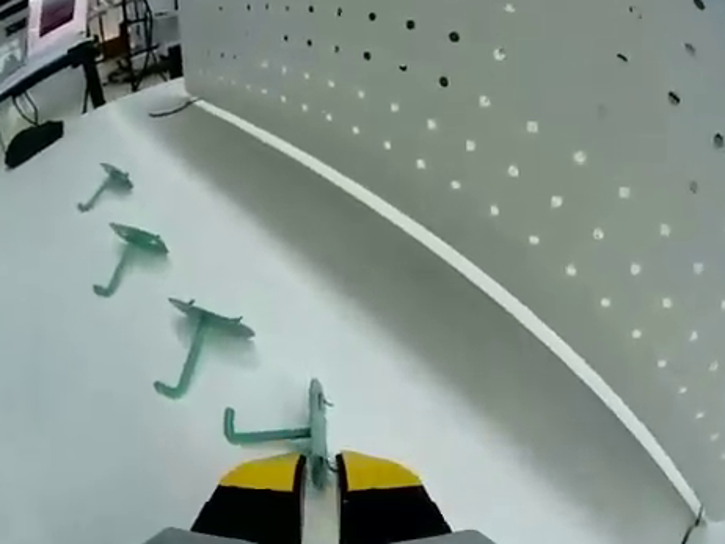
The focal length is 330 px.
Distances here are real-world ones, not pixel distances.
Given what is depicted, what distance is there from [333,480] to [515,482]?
0.280ft

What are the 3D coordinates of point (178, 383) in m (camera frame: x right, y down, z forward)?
(-0.082, 0.049, 0.125)

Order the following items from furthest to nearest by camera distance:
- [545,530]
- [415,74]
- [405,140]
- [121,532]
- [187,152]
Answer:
[187,152], [405,140], [415,74], [545,530], [121,532]

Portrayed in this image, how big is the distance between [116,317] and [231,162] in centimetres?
15.9

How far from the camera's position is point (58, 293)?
13.9cm

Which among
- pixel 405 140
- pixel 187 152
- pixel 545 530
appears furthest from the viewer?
pixel 187 152

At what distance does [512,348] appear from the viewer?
0.169m

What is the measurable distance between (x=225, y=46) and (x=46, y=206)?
0.222m

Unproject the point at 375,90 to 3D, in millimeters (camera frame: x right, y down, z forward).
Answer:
(11, -108, 176)

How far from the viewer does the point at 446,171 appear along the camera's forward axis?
0.576ft

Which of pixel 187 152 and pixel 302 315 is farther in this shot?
pixel 187 152

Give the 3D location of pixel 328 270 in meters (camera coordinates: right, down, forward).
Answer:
(-0.019, -0.001, 0.184)

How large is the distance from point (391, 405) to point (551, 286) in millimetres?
106

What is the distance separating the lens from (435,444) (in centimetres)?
12.9

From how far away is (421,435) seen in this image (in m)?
0.130

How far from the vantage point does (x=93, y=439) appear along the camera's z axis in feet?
0.315

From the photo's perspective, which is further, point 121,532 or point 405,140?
point 405,140

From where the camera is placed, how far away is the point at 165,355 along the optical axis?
0.436 feet

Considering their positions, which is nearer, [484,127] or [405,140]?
[484,127]

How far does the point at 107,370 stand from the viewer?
12.0cm

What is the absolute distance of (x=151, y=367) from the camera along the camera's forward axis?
127 millimetres

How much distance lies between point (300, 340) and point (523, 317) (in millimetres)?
131

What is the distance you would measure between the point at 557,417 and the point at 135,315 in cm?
23.2
